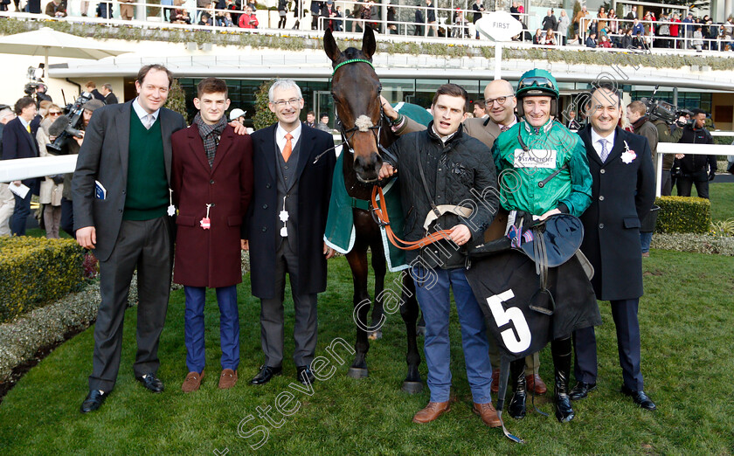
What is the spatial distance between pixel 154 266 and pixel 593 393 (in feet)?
9.88

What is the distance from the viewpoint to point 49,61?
18547 mm

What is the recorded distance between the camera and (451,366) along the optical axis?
436 cm

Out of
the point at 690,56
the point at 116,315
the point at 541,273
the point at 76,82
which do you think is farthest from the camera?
the point at 690,56

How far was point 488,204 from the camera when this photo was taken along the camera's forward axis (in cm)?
328

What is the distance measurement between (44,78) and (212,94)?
1572 centimetres

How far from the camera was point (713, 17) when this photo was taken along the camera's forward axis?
34.0 metres

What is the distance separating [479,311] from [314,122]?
1458 cm

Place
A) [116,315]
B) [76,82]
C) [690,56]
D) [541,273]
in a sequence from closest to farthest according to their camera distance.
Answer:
[541,273] < [116,315] < [76,82] < [690,56]

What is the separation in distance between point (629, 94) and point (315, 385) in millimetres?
23602

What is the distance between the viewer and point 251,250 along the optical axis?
13.1 feet

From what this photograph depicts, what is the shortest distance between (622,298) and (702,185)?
768 cm

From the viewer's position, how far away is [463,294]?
342 centimetres

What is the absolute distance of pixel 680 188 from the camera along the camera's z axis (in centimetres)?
1029

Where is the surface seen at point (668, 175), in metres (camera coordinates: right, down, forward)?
(5.14, -0.90, 10.05)

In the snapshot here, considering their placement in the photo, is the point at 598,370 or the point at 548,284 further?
the point at 598,370

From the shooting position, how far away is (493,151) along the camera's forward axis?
3.62 metres

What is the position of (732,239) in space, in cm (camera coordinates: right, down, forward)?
(534, 17, 860)

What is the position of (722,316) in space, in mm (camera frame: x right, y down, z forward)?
(3287, 821, 5449)

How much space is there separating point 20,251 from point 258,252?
234cm

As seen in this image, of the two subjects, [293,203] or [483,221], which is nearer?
[483,221]

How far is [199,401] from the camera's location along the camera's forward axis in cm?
379

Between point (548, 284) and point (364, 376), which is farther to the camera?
point (364, 376)
